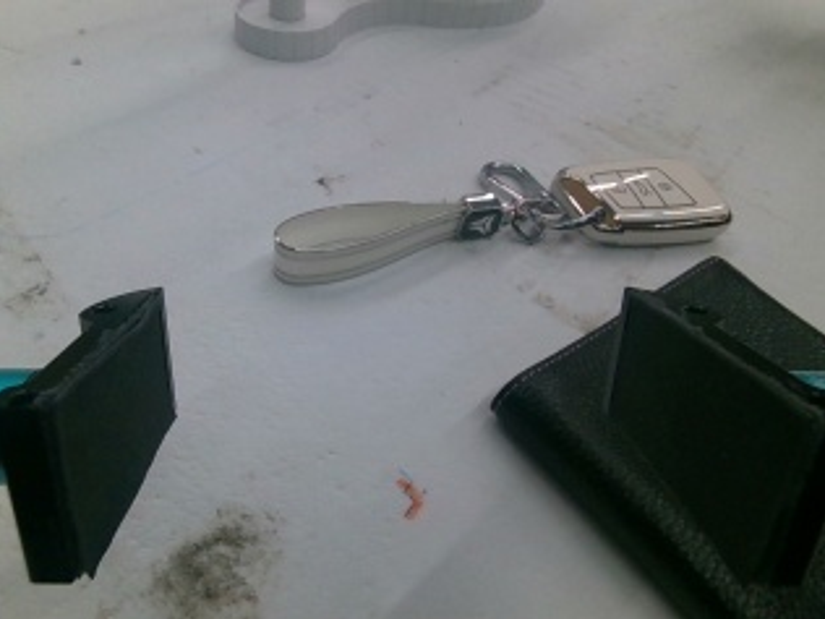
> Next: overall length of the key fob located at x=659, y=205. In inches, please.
Roughly 2.7 inches.
